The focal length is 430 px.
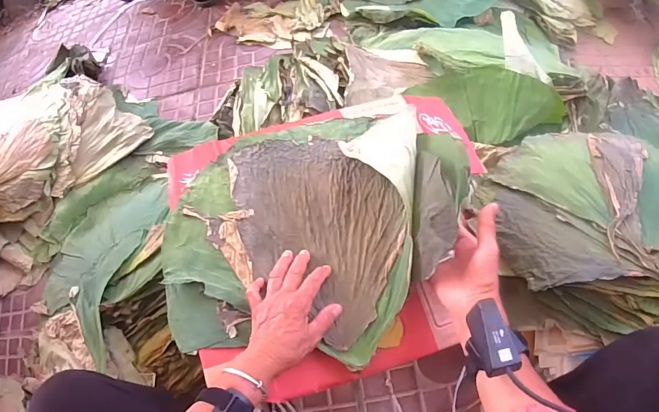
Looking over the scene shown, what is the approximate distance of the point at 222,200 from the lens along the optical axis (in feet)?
1.894

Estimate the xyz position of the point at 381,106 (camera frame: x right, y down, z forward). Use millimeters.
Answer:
(82, -159, 672)

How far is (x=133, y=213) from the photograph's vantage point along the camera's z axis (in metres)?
0.863

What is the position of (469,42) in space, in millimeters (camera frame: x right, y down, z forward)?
(317, -382, 906)

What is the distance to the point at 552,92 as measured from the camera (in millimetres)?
707

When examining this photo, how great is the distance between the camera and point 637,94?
34.31 inches

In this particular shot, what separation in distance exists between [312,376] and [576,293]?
0.357 meters

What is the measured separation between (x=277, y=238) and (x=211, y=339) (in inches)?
6.10

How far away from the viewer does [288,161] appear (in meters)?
0.598

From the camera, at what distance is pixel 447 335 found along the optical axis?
1.646 ft

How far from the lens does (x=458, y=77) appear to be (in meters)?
0.763

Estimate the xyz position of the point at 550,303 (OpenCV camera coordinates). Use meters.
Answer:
(0.289, 0.126, 0.501)

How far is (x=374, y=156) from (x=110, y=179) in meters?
0.682

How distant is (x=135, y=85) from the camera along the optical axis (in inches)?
44.14

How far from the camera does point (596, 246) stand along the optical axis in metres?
0.463

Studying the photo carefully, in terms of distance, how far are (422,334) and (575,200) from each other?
282 mm

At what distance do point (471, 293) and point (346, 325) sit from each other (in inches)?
5.94

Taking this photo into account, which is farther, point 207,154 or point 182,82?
point 182,82

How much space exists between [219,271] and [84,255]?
47.5cm
